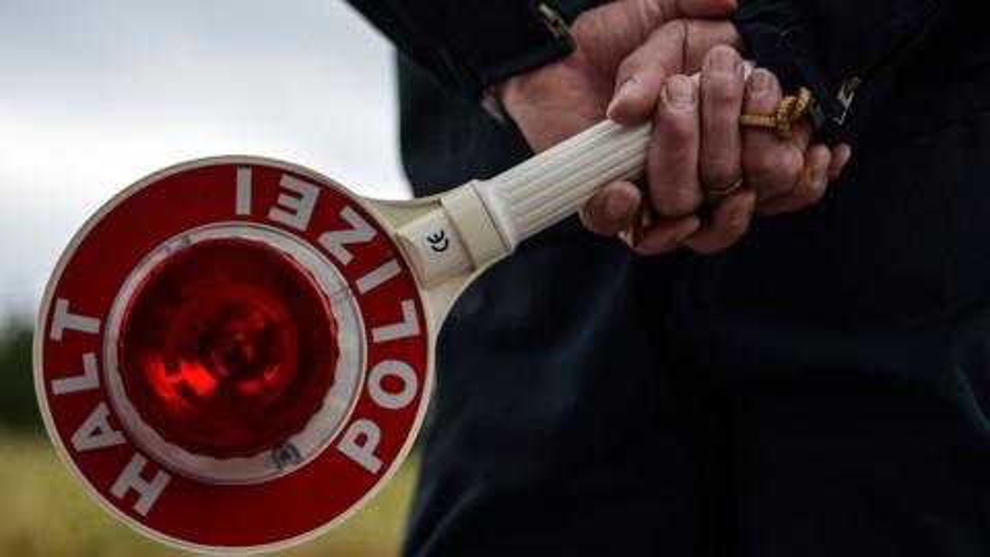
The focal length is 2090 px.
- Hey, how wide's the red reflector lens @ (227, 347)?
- ~3.2 inches
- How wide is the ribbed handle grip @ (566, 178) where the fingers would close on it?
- ~1.0 inches
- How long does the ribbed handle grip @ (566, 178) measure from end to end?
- ~4.7 inches
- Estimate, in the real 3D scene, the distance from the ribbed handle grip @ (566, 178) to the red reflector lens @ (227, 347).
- ~6.4 inches
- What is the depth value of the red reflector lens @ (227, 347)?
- ~30.5 inches
